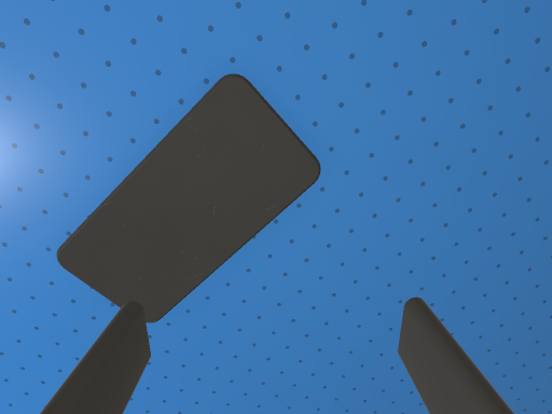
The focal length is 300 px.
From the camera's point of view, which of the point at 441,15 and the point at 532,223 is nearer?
the point at 441,15

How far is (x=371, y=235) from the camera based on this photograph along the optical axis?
0.639 feet

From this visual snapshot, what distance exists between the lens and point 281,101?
163 millimetres

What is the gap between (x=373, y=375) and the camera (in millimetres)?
237

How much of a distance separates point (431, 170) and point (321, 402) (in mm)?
198

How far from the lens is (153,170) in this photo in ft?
0.535

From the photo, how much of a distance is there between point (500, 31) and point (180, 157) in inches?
7.15

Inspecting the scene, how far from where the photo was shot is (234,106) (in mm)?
155

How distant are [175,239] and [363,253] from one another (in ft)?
0.392

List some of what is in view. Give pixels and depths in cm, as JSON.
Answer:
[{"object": "phone", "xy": [192, 201], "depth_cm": 17.0}]

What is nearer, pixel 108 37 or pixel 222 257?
pixel 108 37

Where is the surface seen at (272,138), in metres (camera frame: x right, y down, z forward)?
(-0.002, -0.037, 0.162)

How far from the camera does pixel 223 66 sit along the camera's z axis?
15.6 centimetres

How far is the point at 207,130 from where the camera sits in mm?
158

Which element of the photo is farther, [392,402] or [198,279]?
[392,402]

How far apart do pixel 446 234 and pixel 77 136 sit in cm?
22.9

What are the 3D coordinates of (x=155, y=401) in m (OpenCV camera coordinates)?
(-0.092, 0.149, 0.231)

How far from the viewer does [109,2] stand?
14.3 centimetres
